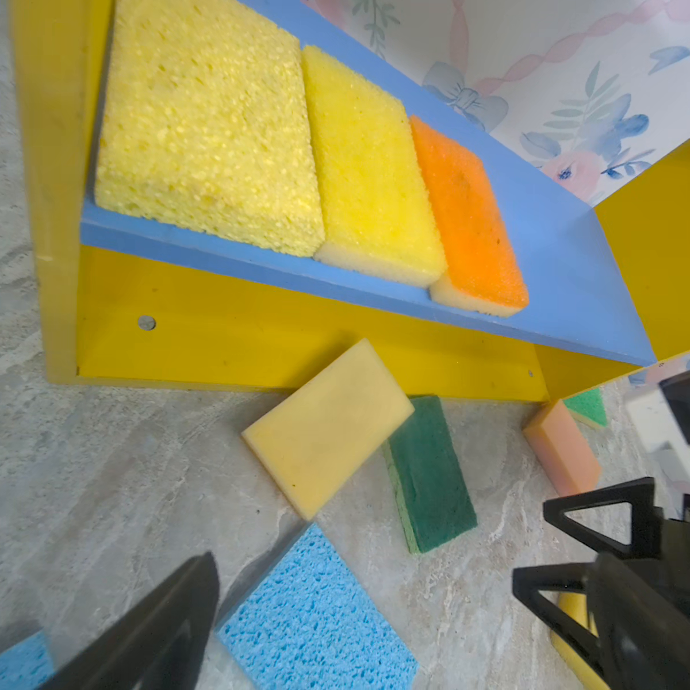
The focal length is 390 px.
If the green sponge at x=424, y=468 were perfectly sharp in this shot, would any blur on the orange sponge at x=481, y=283 come from it being in front of the focus or behind the focus?
In front of the focus.
Which wording, closer to or farther from, turns 'the orange sponge at x=481, y=283 is ___ the lens than the green sponge at x=424, y=468' into an incorrect statement?
Farther from.
